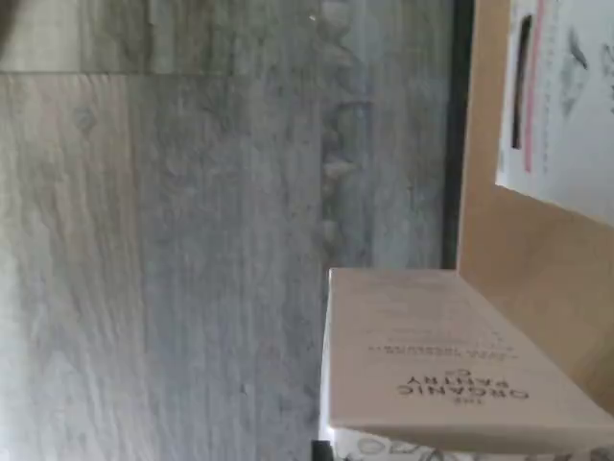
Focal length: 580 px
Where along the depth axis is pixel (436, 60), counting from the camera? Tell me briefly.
In camera coordinates, pixel (436, 60) has a depth of 425 mm.

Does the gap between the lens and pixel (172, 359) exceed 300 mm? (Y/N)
Y.

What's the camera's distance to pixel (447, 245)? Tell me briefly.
The camera sees pixel (447, 245) at a depth of 453 mm.

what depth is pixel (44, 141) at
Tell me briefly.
From the viewpoint of this photo, pixel (44, 141) is 436 mm away.

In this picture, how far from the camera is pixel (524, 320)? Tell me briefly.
Pixel (524, 320) lies at roughly 389 mm from the camera.

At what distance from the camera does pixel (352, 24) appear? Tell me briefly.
Looking through the camera, pixel (352, 24) is about 420 mm away.

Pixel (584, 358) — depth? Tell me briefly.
Pixel (584, 358) lies at roughly 355 mm from the camera.

